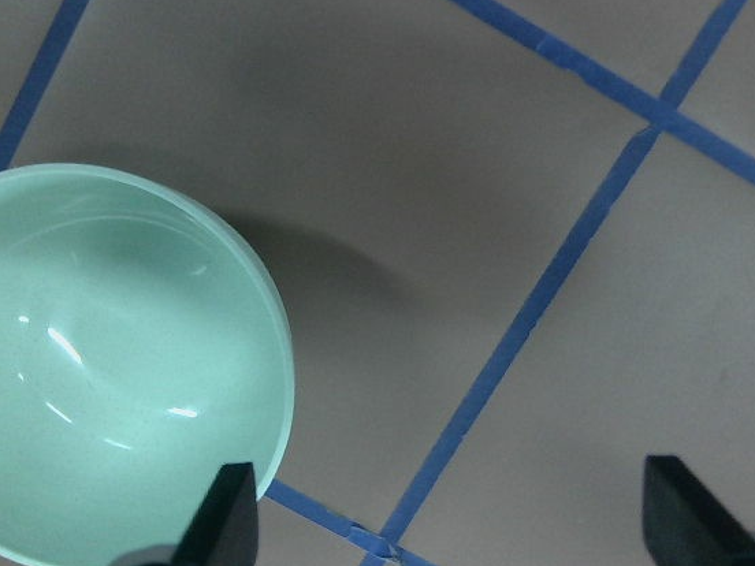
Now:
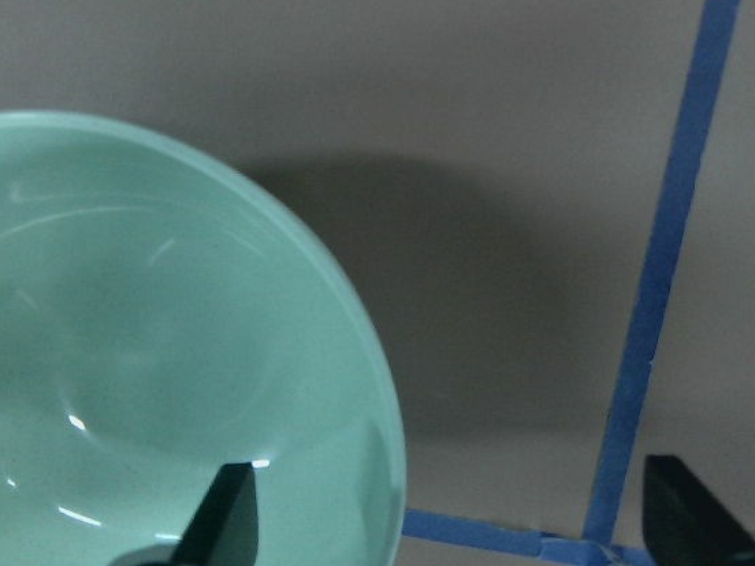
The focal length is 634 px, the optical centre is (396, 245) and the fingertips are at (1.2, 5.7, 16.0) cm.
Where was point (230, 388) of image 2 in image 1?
[181, 356]
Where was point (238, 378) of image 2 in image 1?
[189, 351]
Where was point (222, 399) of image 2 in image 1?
[172, 361]
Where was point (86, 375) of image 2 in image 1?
[86, 317]
